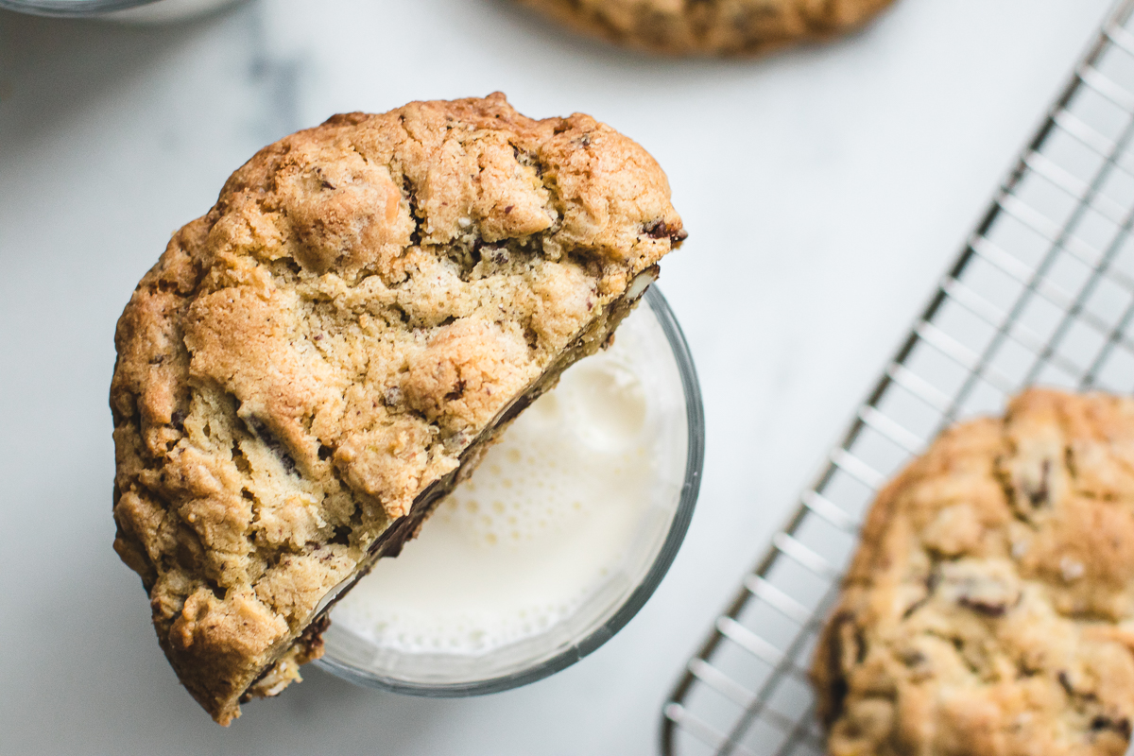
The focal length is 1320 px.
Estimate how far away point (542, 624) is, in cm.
22.0
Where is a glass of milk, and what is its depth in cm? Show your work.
Pixel: (542, 529)
Endpoints: (389, 689), (692, 363)
Apparent size = √((692 − 389)² + (689 − 363)²) = 445 px
True size ≈ 7.4 cm
Depth = focal length × true size ÷ apparent size = 1320 × 7.4 ÷ 445 = 22.0 cm
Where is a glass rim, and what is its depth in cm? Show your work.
Pixel: (635, 595)
Endpoints: (459, 697), (703, 408)
Apparent size = √((703 − 459)² + (697 − 408)²) = 378 px
True size ≈ 6.1 cm
Depth = focal length × true size ÷ apparent size = 1320 × 6.1 ÷ 378 = 21.3 cm
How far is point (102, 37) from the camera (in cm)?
23.4
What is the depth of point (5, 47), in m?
0.233
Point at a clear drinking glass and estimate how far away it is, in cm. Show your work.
Pixel: (606, 600)
Endpoints: (432, 695), (701, 405)
Apparent size = √((701 − 432)² + (695 − 405)²) = 396 px
True size ≈ 6.5 cm
Depth = focal length × true size ÷ apparent size = 1320 × 6.5 ÷ 396 = 21.7 cm
